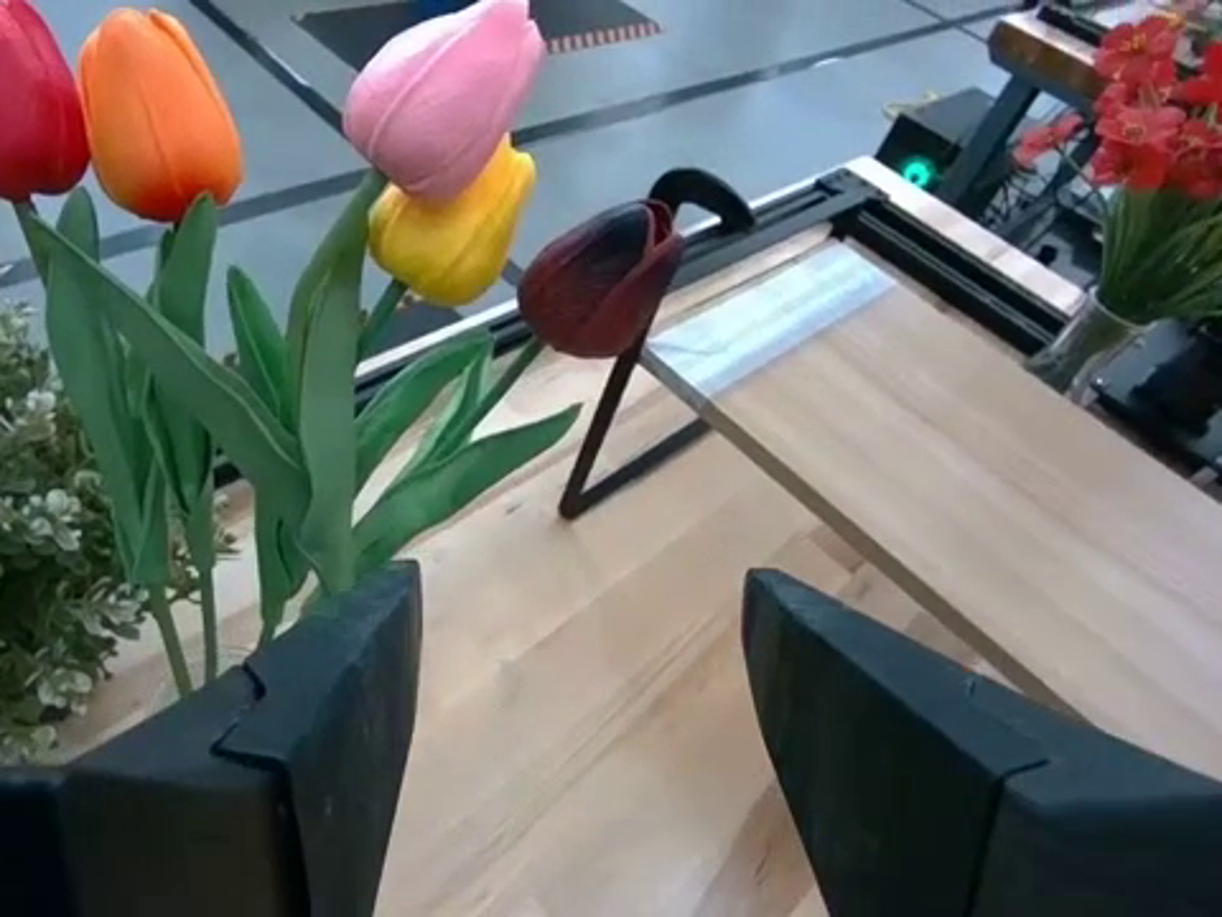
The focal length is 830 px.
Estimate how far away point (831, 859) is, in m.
0.083
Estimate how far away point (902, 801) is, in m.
0.071
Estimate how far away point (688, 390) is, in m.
0.398
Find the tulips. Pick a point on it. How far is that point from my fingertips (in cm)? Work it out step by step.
Where the fingertips would meet: pixel (595, 609), depth: about 11.0 cm
Tulips: pixel (184, 154), depth: about 18.2 cm
Ahead = object depth - fingertip depth = 18.2 - 11.0 = 7.2 cm
Right of the fingertips: about -8.4 cm
Down from the fingertips: about -8.8 cm
Total distance = sqrt(ahead^2 + right^2 + down^2) = sqrt(7.2^2 + (-8.4)^2 + (-8.8)^2) = 14.1 cm
